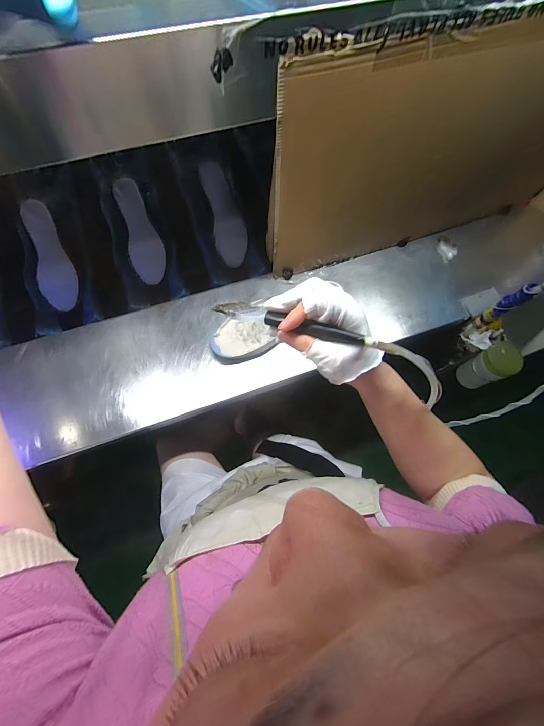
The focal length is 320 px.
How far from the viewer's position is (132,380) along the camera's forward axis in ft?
1.997

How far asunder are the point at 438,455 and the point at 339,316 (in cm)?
21.0

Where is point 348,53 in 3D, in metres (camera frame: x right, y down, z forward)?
(0.082, -0.332, 0.340)

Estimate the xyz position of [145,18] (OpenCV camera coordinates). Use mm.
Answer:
(-116, -315, 290)

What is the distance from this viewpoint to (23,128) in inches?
26.39

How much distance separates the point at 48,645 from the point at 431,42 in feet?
2.007

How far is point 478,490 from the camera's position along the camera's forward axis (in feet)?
1.036

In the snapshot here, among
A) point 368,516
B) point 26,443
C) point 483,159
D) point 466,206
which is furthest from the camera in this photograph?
point 466,206

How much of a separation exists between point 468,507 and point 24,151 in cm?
102.4

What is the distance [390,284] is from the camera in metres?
0.711

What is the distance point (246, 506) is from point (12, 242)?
0.865 meters

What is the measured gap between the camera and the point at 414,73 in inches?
15.29

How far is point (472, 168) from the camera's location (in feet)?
2.297

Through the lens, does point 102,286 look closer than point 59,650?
No

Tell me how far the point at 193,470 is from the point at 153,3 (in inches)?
27.43

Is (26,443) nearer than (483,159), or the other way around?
(26,443)

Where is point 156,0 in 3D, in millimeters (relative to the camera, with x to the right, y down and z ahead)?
(-109, -342, 298)

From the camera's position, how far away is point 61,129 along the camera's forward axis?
69.2 cm

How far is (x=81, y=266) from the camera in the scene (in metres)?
0.705

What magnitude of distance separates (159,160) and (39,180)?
0.294 metres

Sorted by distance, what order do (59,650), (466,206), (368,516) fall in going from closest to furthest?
(59,650) → (368,516) → (466,206)

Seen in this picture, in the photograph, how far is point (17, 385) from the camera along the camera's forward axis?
0.593 m

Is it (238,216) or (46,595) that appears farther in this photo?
(238,216)
